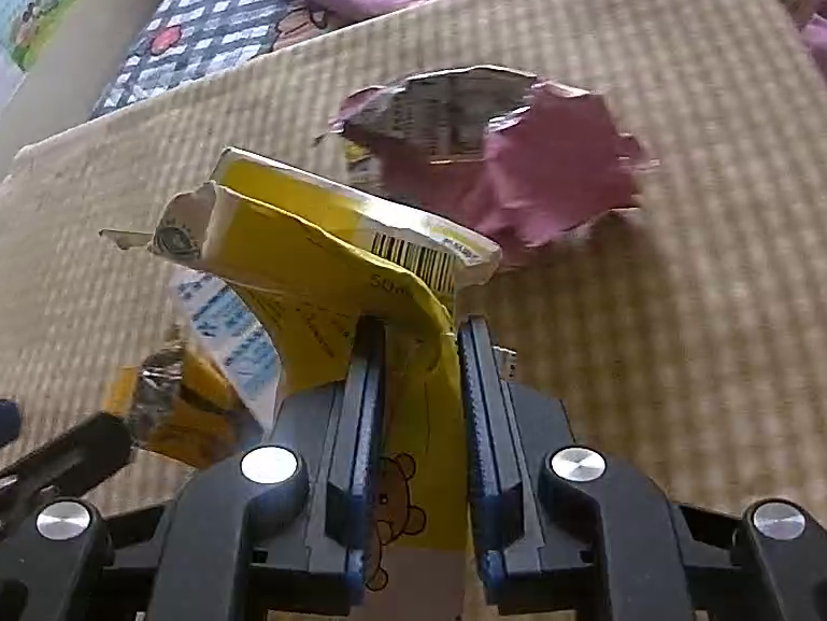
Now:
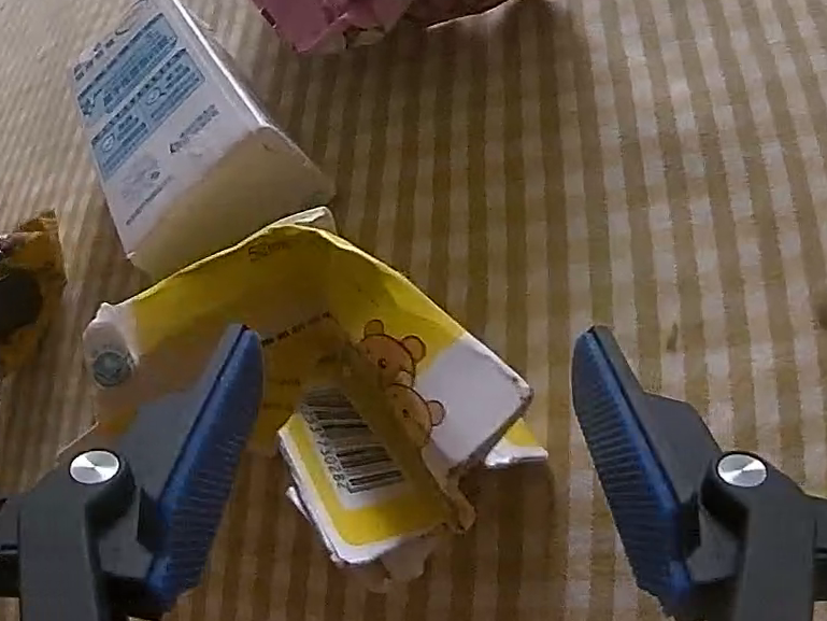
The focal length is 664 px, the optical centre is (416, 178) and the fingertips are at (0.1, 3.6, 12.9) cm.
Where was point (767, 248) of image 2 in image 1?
[814, 410]
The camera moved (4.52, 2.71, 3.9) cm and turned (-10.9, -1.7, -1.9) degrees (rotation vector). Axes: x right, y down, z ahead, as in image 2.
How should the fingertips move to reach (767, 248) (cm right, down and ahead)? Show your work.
In image 1: (814, 410)
Lens distortion: too large to triangulate
Estimated depth ≈ 13.8 cm
Right of the camera ≈ 8.1 cm
Down from the camera ≈ 1.6 cm
Offset = (right, down, depth) − fingertips = (8.1, 1.6, 13.8) − (0.1, 3.6, 12.9) = (8.0, -2.0, 0.9) cm
Would the fingertips close on that exact spot? no
